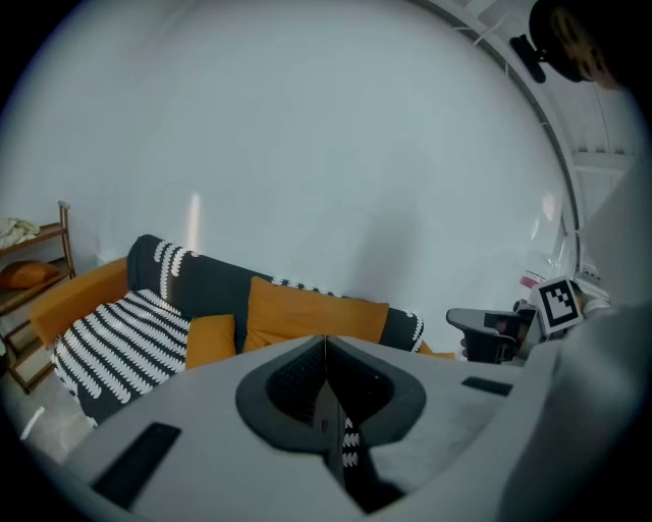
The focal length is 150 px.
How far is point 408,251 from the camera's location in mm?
622

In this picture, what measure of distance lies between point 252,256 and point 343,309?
16.03 inches

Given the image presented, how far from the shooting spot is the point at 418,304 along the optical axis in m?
0.697

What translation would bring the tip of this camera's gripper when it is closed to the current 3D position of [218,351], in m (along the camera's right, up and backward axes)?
(-0.341, -0.225, -0.267)

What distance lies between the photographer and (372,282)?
0.650 meters

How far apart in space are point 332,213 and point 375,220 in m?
0.171

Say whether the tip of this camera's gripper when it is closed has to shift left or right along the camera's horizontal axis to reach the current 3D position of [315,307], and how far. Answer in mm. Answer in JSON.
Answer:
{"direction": "left", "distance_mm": 45}

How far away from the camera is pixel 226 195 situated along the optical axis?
502 mm

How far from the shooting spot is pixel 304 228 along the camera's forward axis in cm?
56.8

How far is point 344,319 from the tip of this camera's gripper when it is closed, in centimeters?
42.6

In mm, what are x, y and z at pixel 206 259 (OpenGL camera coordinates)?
(-493, 6, -538)

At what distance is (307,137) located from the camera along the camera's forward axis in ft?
1.525

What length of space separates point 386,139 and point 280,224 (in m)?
0.529

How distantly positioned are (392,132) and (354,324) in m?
0.749

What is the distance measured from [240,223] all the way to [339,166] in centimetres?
42.8

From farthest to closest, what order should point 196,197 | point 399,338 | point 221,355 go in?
point 399,338
point 196,197
point 221,355

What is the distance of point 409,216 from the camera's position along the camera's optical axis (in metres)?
0.580

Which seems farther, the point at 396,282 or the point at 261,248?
the point at 396,282

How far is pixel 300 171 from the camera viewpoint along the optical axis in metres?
0.503

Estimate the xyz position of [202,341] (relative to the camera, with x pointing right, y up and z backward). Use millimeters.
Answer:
(-390, -252, -373)

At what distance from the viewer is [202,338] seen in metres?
0.378

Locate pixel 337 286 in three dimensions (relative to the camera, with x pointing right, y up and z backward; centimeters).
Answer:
(4.7, -11.1, -64.7)

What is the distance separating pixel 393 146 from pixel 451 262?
1.999 feet

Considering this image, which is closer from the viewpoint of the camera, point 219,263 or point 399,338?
point 219,263

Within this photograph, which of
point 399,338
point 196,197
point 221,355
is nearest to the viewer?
point 221,355

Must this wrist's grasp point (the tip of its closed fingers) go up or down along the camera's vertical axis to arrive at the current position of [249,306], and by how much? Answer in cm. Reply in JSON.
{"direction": "down", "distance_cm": 10.1}

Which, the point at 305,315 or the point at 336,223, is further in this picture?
the point at 336,223
